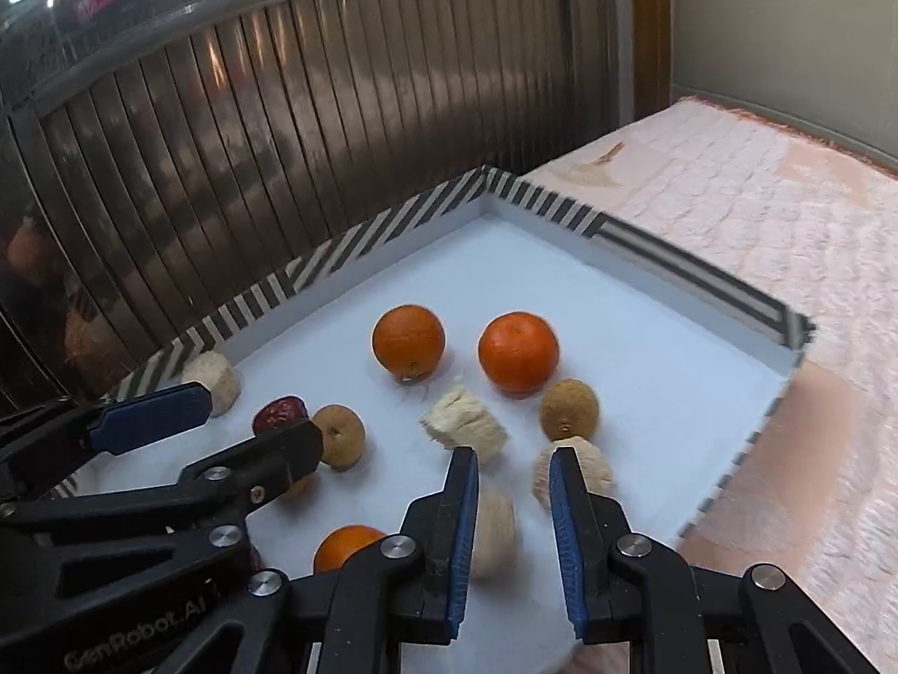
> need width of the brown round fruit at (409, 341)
Probably around 0.033 meters.
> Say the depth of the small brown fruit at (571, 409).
I'd estimate 0.158 meters.
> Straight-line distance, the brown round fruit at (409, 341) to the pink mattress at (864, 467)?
Approximately 0.211 meters.
